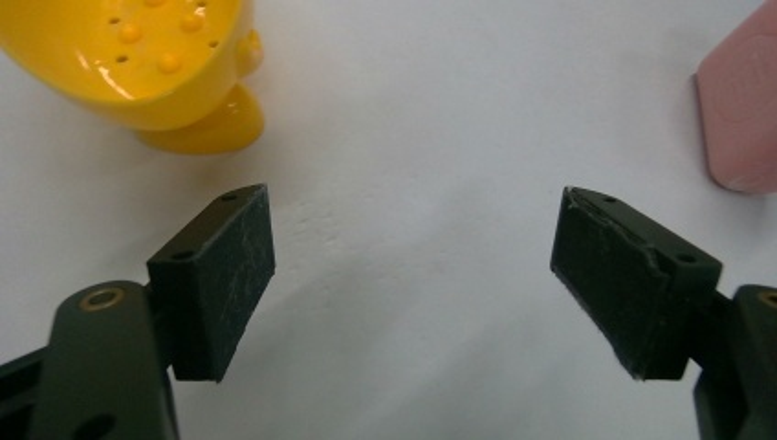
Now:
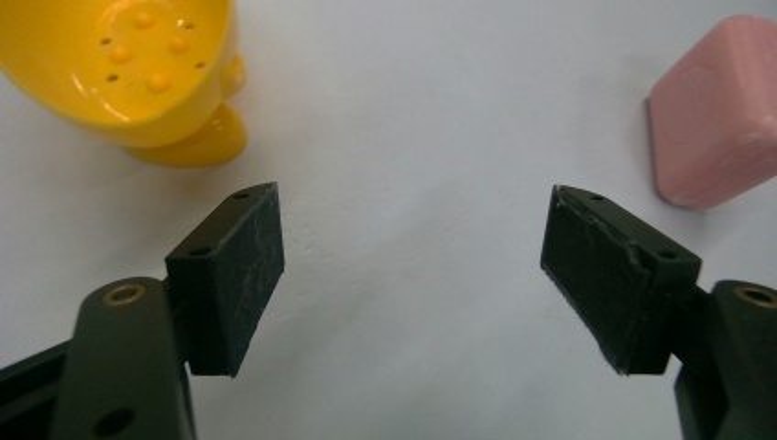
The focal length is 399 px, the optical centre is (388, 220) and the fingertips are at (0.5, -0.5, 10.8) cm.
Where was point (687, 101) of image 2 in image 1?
[749, 74]
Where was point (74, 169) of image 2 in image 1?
[85, 156]
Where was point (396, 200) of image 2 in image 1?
[424, 188]
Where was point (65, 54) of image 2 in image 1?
[72, 32]
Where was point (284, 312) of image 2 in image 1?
[308, 307]
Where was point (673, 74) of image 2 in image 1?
[730, 45]
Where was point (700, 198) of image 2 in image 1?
[759, 183]
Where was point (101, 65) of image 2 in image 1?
[110, 45]
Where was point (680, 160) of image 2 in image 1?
[736, 140]
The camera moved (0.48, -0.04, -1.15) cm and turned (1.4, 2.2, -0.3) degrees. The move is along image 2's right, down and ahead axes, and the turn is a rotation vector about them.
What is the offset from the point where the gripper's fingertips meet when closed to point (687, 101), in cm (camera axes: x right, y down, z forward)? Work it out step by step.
Same point in image 1: (749, 74)
Lens distortion: small
Without the rotation = (749, 74) rotated by (-1.4, -2.2, 0.3) degrees = (720, 91)
Shift in x = 720 − 687 = 33 px
Pixels from centre = 720 − 388 = 332 px
Depth = (focal length × move right − pixels from centre × move ahead) ÷ shift = (399 × 0.48 − 332 × (-1.15)) ÷ 33 = (191.52 − (-381.8)) ÷ 33 = 573.32 ÷ 33 = 17.4 cm
Right of the camera ≈ 13.2 cm
Down from the camera ≈ -5.2 cm
From the fingertips = (right, down, depth) − fingertips = (13.2, -5.2, 17.4) − (0.5, -0.5, 10.8) = (12.7, -4.7, 6.6) cm
Between the fingers? no
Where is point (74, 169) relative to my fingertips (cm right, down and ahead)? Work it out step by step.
Same point in image 1: (85, 156)
Lens distortion: small
Without the rotation = (85, 156) rotated by (-1.4, -2.2, 0.3) degrees = (62, 162)
Shift in x = 62 − 74 = -12 px
Pixels from centre = 62 − 388 = -326 px
Depth = (focal length × move right − pixels from centre × move ahead) ÷ shift = (399 × 0.48 − (-326) × (-1.15)) ÷ (-12) = (191.52 − 374.9) ÷ (-12) = -183.38 ÷ (-12) = 15.3 cm
Right of the camera ≈ -12.2 cm
Down from the camera ≈ -2.0 cm
From the fingertips = (right, down, depth) − fingertips = (-12.2, -2.0, 15.3) − (0.5, -0.5, 10.8) = (-12.7, -1.5, 4.5) cm
Between the fingers? no
